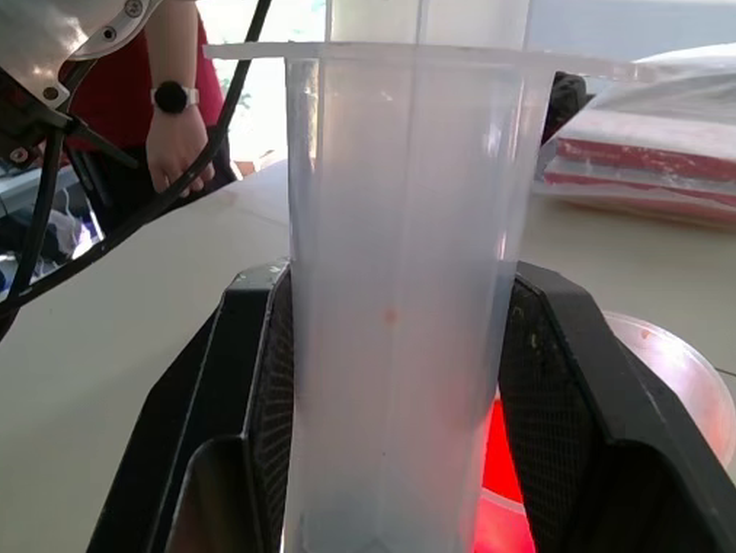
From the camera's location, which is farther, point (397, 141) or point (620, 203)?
point (620, 203)

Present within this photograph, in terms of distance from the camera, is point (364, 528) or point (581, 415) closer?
point (581, 415)

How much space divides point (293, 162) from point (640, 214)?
46.3cm

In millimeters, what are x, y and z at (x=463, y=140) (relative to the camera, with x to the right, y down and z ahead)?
(12, -17, 71)

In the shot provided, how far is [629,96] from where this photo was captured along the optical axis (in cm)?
54.8

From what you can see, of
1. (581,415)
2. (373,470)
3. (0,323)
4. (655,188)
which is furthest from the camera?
(655,188)

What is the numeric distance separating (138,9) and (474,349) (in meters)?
0.159

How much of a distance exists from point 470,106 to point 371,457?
0.172 feet

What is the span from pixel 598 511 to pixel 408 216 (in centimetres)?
4.0

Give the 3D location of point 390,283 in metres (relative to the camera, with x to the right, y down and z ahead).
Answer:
(0.003, 0.001, 0.078)

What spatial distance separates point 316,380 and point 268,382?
19 millimetres

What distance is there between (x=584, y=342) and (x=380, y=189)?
31 millimetres

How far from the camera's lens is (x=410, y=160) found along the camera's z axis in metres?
0.072

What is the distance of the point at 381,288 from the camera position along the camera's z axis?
0.079 metres

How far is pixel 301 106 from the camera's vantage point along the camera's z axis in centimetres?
7.7

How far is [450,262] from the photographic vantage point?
7.7 centimetres

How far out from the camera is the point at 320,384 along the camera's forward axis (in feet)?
0.285

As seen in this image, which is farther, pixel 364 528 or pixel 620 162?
pixel 620 162

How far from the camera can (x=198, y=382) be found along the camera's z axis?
6.4 cm

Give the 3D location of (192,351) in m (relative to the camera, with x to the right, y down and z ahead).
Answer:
(-0.021, 0.009, 0.068)

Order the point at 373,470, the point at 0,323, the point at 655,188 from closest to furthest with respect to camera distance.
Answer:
1. the point at 373,470
2. the point at 0,323
3. the point at 655,188

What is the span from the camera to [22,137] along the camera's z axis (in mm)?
185

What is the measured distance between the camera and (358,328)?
0.267 ft
